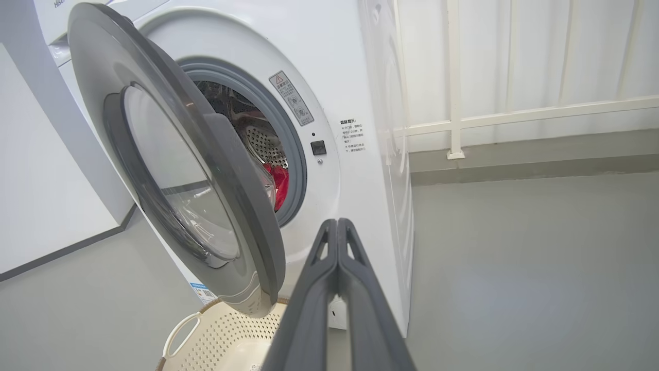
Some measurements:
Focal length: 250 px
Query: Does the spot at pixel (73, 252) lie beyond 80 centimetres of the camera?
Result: yes
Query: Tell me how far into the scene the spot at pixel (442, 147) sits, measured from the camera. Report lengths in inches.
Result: 42.3 inches
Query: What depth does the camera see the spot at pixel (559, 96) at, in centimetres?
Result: 86.0 centimetres
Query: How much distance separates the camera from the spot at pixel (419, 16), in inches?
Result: 34.5 inches
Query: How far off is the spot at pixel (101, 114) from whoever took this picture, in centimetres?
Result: 39.6 centimetres
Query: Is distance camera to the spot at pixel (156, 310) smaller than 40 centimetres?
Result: no
